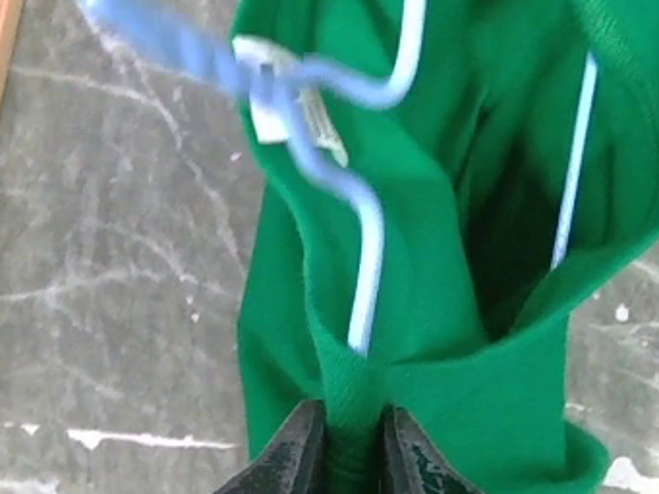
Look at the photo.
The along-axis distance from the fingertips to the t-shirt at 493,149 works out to 13.2cm.
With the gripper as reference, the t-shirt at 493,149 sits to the right.
